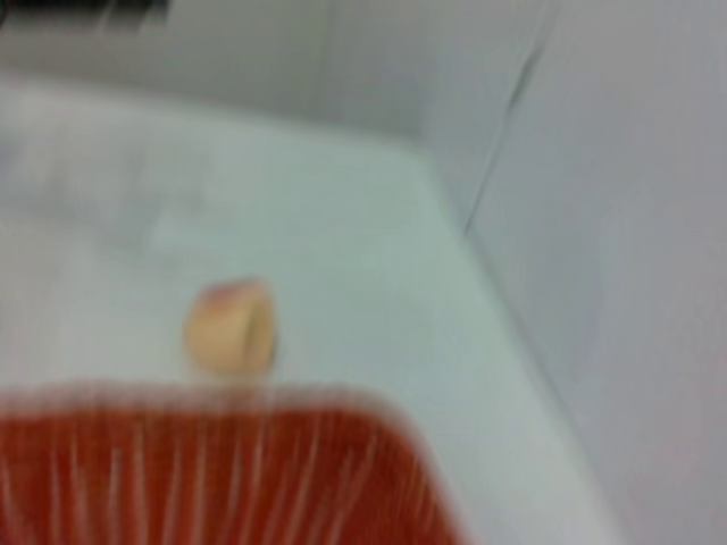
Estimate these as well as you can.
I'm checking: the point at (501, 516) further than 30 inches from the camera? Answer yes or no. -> no
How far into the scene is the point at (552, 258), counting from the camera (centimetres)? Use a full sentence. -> The point at (552, 258) sits 49.2 centimetres from the camera.
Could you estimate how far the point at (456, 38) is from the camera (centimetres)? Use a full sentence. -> Measured from the camera, the point at (456, 38) is 69.2 centimetres away.
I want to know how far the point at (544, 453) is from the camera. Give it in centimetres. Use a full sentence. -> The camera sees the point at (544, 453) at a depth of 47.0 centimetres.
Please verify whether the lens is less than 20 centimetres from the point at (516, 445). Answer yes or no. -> no
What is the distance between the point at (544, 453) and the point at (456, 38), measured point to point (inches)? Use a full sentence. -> The point at (544, 453) and the point at (456, 38) sit about 16.7 inches from each other.
